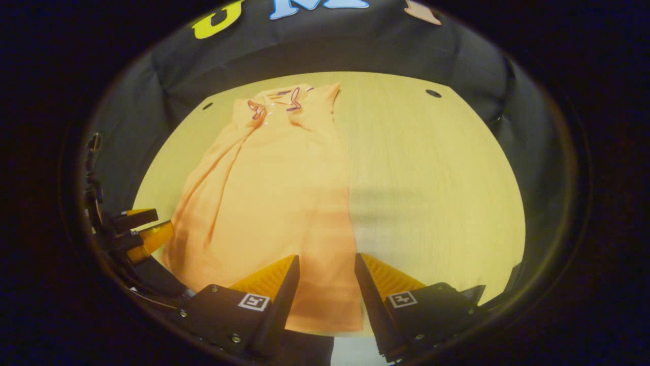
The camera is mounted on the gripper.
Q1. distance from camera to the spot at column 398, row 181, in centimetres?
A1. 22

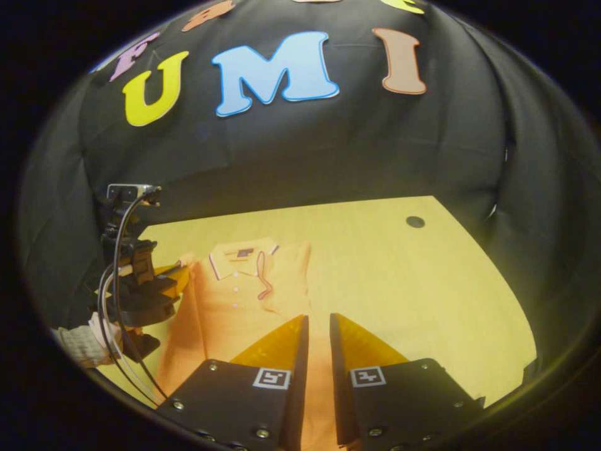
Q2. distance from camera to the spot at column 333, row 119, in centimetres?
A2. 49

